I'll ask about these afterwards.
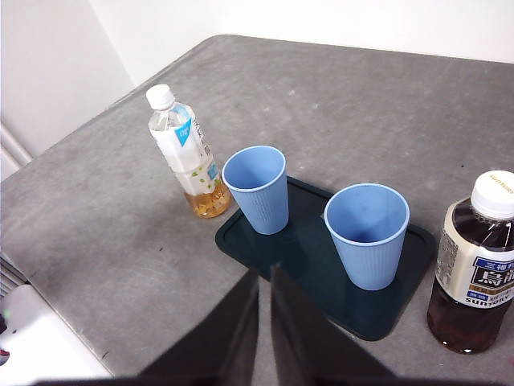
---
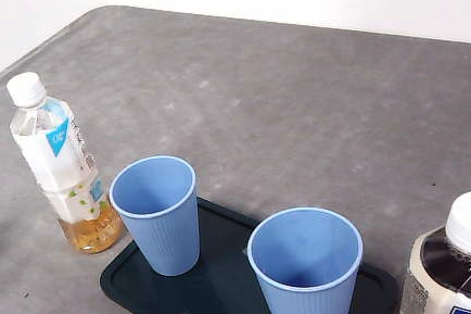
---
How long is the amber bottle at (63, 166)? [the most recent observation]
About 0.210m, I think.

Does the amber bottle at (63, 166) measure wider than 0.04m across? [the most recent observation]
yes

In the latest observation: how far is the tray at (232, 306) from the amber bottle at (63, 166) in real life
~0.214m

